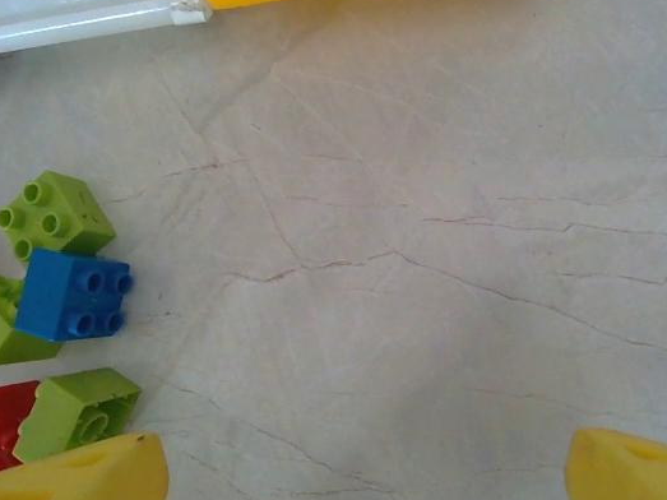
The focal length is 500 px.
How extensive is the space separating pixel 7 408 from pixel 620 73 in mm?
257

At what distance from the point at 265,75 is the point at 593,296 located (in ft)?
0.489

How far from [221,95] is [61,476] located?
16.8 cm

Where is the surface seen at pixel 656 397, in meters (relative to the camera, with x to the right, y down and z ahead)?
(0.104, 0.048, 0.154)

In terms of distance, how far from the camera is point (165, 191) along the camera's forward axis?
0.214 metres

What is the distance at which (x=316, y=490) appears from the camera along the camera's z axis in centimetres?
18.3

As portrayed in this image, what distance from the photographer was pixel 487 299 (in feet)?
0.566

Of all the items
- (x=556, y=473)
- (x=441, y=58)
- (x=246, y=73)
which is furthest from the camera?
(x=246, y=73)

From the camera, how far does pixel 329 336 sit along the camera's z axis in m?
0.187

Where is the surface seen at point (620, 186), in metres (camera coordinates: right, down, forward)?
(0.096, -0.021, 0.164)

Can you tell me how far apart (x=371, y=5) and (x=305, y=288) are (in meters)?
0.112

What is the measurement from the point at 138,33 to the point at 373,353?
17.2 cm

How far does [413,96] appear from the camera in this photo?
0.615 ft

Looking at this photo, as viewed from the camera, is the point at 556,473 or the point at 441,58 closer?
the point at 556,473

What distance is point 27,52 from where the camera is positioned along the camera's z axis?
0.243m

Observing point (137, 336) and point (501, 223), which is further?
point (137, 336)

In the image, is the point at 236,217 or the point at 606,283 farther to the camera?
the point at 236,217

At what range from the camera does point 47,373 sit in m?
0.222

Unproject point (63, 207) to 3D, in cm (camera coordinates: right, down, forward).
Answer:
(-10.7, -1.7, 20.4)

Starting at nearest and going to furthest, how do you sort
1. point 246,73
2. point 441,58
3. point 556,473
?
point 556,473, point 441,58, point 246,73

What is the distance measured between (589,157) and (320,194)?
0.317ft

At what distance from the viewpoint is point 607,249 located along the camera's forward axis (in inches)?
6.42

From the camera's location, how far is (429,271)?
0.179 m
